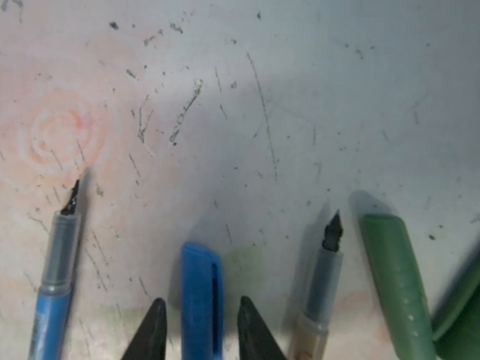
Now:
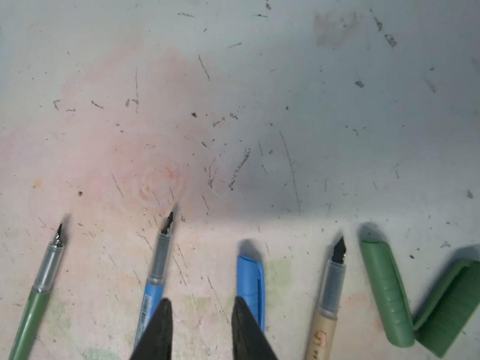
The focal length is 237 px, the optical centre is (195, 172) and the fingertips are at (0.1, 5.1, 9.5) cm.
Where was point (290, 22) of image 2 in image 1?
out of view
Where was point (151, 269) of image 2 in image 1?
[46, 272]
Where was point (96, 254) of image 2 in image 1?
out of view
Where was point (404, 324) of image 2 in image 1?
[425, 336]
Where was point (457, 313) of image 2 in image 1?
out of view
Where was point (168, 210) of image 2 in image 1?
[75, 178]
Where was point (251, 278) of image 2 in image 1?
[203, 277]
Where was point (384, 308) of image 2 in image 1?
[397, 314]
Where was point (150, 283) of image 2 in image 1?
[43, 293]
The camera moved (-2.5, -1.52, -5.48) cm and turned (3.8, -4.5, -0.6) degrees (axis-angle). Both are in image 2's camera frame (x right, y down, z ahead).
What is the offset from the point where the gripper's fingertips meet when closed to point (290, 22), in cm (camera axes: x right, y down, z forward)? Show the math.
Same point in image 1: out of view, so can't triangulate
Depth ≈ 15.9 cm
Right of the camera ≈ 6.3 cm
Down from the camera ≈ -9.5 cm
From the fingertips = (right, down, depth) − fingertips = (6.3, -9.5, 15.9) − (0.1, 5.1, 9.5) = (6.2, -14.6, 6.4) cm
Would closing now pinch that exact spot? no
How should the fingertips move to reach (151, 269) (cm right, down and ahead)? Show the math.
Same point in image 1: (46, 272)
Lens distortion: small
Without the rotation = (46, 272) rotated by (-3.8, 4.5, 0.6) degrees = (66, 285)
Disparity in x = 66 − 151 = -85 px
Pixels from centre = 66 − 195 = -129 px
Depth = (focal length × move right − pixels from centre × move ahead) / disparity = (237 × (-2.5) − (-129) × (-5.48)) / (-85) = (-592.5 − 706.92) / (-85) = -1299.42 / (-85) = 15.3 cm
Right of the camera ≈ -2.9 cm
Down from the camera ≈ 5.8 cm
From the fingertips = (right, down, depth) − fingertips = (-2.9, 5.8, 15.3) − (0.1, 5.1, 9.5) = (-3.0, 0.7, 5.8) cm
Would closing now pinch that exact spot? no
